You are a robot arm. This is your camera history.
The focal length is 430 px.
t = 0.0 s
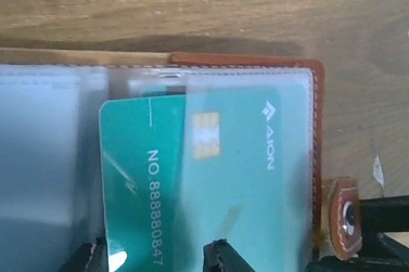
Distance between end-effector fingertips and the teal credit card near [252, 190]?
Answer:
0.035 m
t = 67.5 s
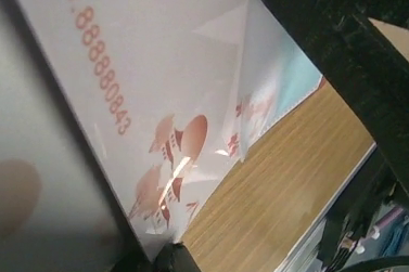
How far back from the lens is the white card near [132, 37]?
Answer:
0.054 m
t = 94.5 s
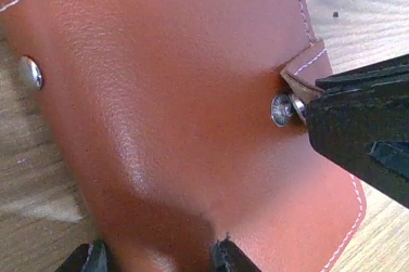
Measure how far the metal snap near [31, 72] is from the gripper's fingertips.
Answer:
0.051 m
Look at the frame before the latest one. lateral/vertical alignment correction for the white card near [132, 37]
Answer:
Left: 0.003 m and up: 0.058 m
